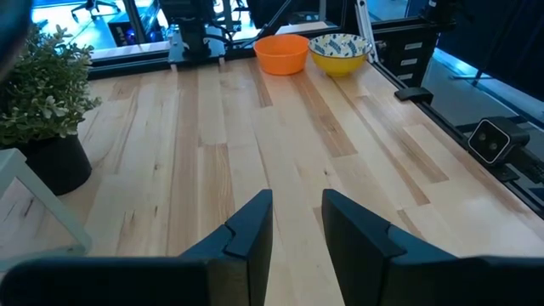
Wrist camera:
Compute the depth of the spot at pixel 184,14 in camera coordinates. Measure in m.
About 0.551 m.

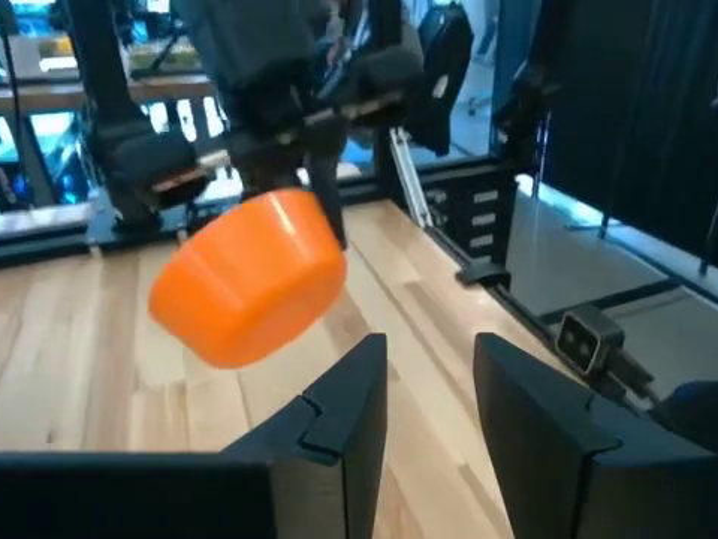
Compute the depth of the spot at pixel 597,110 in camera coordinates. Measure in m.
About 2.354 m.

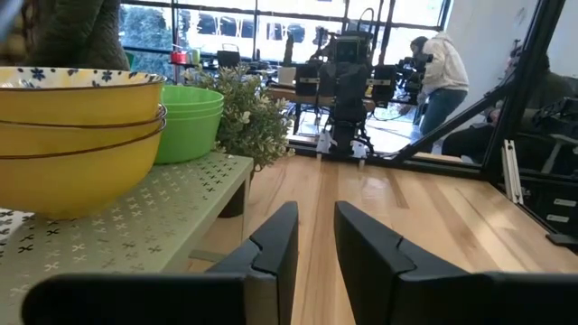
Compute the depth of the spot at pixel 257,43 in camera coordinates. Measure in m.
About 4.048 m.

